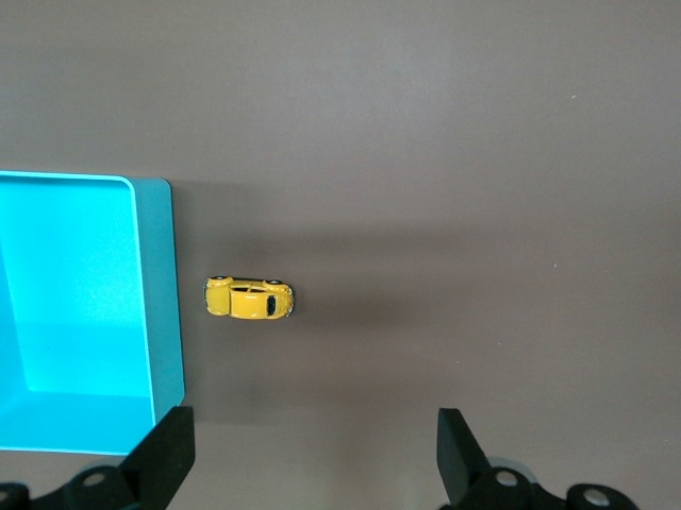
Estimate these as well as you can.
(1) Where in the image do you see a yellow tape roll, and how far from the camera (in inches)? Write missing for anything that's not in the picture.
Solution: missing
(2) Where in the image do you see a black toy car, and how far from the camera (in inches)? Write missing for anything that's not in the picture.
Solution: missing
(3) Point to any tray wall. Write missing for anything that's not in the picture.
Solution: x=159, y=288
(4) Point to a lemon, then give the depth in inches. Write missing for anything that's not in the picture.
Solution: missing
